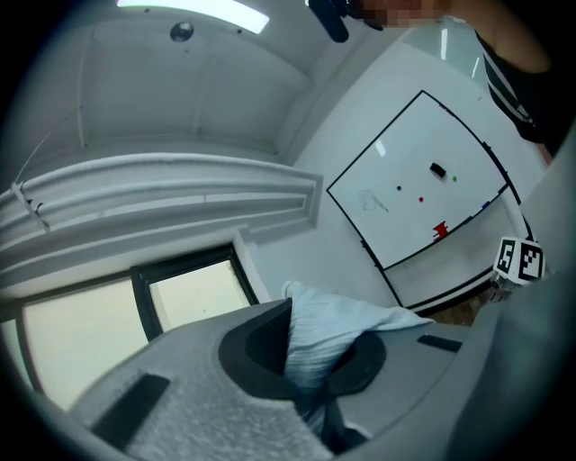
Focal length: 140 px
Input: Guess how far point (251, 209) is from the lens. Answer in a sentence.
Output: Looking through the camera, point (251, 209) is about 4.5 feet away.
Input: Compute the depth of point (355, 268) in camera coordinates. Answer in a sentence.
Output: The photo places point (355, 268) at a depth of 4.9 feet.
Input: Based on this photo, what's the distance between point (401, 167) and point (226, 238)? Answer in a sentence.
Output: A string stretched from point (401, 167) to point (226, 238) would measure 5.0 feet.
